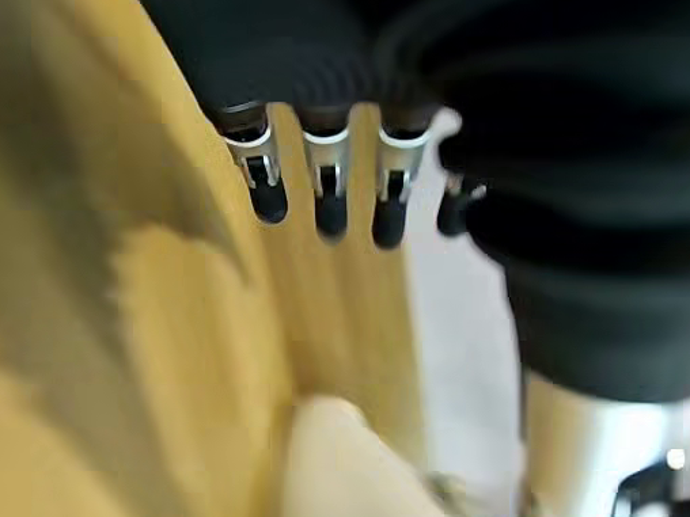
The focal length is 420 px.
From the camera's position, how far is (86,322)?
0.11 m

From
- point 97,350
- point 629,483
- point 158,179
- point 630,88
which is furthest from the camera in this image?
point 158,179

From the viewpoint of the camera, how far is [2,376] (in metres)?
0.09

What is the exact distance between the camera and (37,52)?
10.6cm

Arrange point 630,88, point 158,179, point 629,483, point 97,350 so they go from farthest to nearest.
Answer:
point 158,179, point 97,350, point 629,483, point 630,88

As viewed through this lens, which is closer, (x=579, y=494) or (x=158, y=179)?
(x=579, y=494)

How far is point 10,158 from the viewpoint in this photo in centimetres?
9.6

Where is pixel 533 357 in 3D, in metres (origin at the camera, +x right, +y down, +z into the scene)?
(0.032, 0.017, 0.068)

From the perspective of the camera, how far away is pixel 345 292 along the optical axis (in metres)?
0.19

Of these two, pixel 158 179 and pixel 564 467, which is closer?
pixel 564 467

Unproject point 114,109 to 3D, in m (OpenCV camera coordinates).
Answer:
(-0.063, -0.040, 0.129)

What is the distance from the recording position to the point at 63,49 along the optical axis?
0.11 meters

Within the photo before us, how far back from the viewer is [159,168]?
14.3 cm

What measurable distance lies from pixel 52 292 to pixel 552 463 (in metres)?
0.11

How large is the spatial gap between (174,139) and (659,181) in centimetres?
14.6

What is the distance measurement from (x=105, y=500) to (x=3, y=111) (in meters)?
0.09

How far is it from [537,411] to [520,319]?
0.79 inches

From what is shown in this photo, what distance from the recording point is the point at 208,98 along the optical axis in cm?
7.5

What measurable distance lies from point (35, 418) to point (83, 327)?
2.2cm

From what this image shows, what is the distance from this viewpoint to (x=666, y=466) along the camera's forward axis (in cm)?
8.1

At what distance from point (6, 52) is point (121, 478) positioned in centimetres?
9.9

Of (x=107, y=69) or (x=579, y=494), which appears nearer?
(x=579, y=494)

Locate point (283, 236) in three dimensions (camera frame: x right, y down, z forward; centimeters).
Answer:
(-2.5, -0.8, 18.1)
